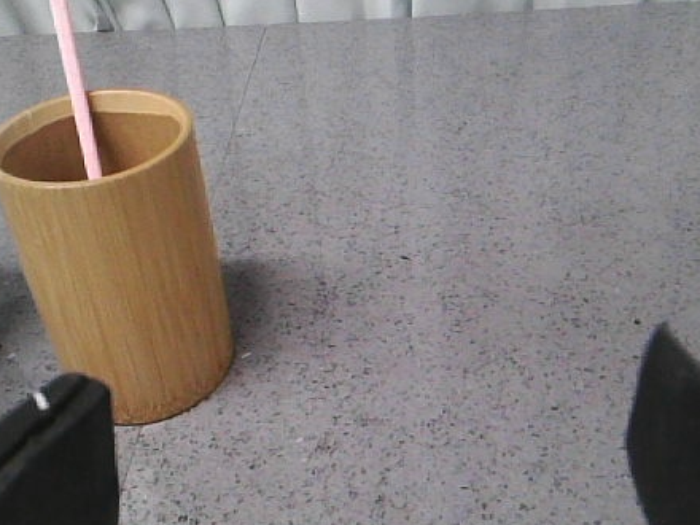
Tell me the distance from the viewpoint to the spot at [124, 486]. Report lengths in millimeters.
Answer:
about 341 mm
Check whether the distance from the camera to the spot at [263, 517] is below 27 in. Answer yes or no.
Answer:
yes
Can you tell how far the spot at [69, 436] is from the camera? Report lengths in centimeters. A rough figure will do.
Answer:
about 10 cm
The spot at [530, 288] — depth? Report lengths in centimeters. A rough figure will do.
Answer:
about 42 cm
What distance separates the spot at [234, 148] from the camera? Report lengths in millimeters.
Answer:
about 558 mm
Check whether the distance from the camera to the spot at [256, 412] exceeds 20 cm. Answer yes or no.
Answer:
yes
